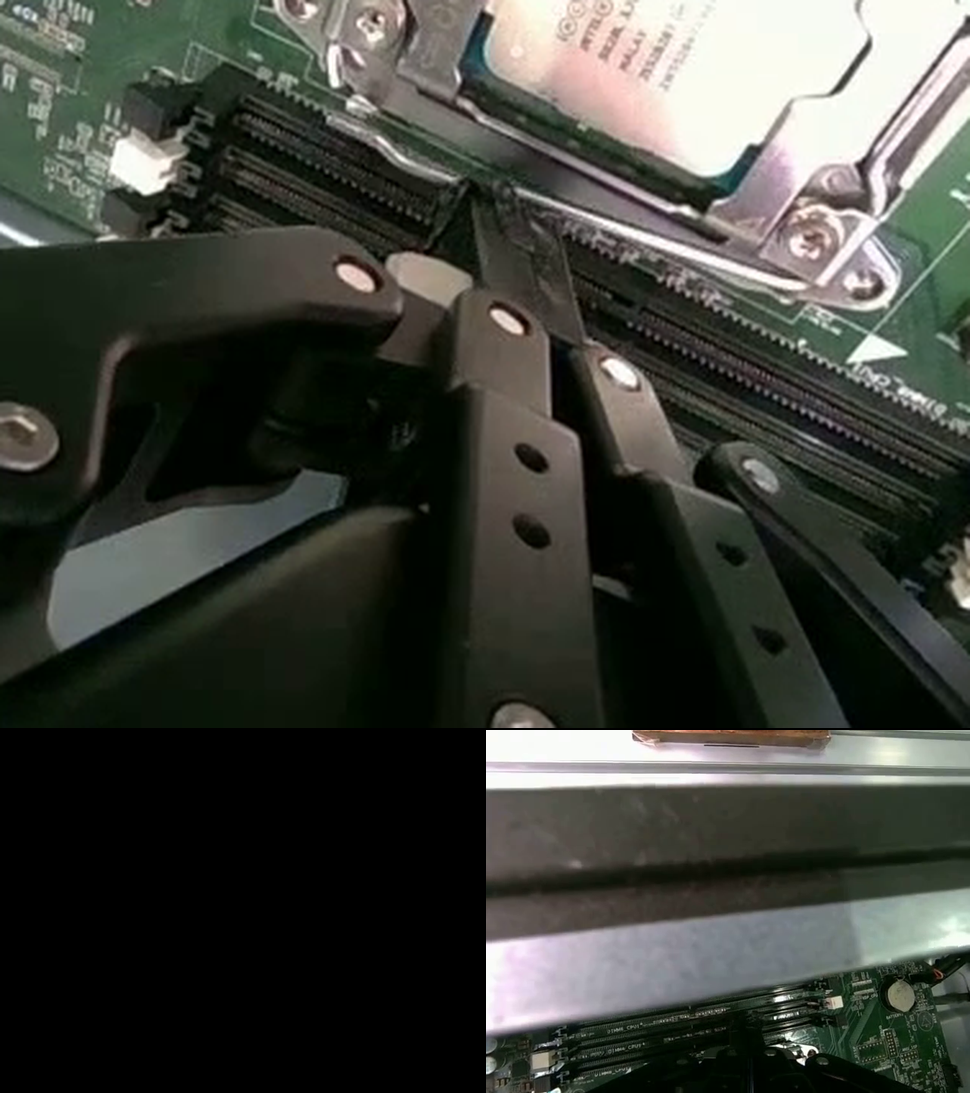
How far is the socket at (376, 26) from where the picture was taken?
Answer:
Approximately 5.7 in.
Compared with point (763, 370), is point (440, 80) closer to the camera? Write 1 for yes and 0 for no.
Answer:
1
Find the depth of point (433, 286).
Answer:
Approximately 5.1 in.
Check if point (51, 421) is closer to camera than point (842, 393). Write 1 for yes and 0 for no.
Answer:
1
